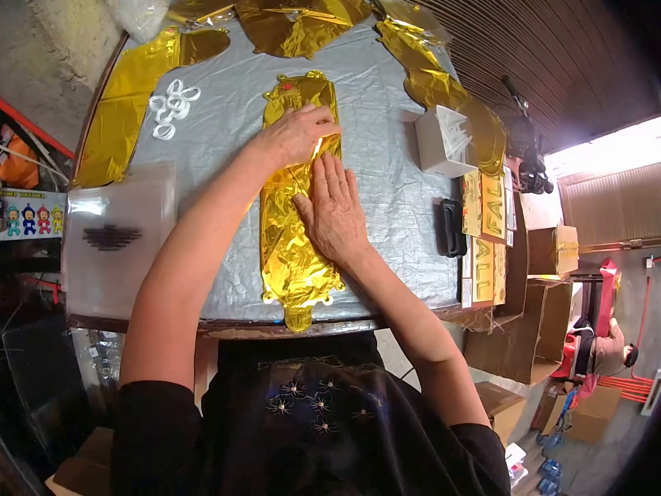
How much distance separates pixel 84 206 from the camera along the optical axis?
26.0 cm

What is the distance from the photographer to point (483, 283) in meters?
0.48

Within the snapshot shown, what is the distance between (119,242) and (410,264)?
480 millimetres

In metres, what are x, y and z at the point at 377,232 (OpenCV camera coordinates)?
(0.078, -0.026, 0.423)

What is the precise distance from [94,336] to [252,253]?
98.5 centimetres

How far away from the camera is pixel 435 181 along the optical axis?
1.540 feet

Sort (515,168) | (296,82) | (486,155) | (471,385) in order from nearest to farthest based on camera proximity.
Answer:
(471,385) < (296,82) < (486,155) < (515,168)

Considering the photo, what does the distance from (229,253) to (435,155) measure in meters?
0.43

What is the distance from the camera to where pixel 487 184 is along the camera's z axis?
1.532 feet

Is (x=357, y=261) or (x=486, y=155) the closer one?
(x=357, y=261)

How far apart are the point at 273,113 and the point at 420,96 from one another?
330mm

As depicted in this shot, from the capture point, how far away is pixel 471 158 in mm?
435

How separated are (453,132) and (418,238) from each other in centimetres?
21.6

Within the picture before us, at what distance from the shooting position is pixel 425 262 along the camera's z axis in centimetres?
44.8

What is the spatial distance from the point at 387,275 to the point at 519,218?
111.8cm

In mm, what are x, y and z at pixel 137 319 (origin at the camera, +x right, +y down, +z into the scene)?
(-184, 71, 187)

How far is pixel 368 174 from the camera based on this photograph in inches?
16.76

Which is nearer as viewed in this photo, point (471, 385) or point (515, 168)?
point (471, 385)

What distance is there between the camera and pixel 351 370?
1.019ft

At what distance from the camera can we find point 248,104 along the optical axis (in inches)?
14.88

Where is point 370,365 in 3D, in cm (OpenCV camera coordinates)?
(5.8, 16.2, 32.4)

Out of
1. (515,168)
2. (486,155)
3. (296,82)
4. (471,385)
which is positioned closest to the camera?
(471,385)

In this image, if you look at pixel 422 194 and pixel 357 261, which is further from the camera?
pixel 422 194
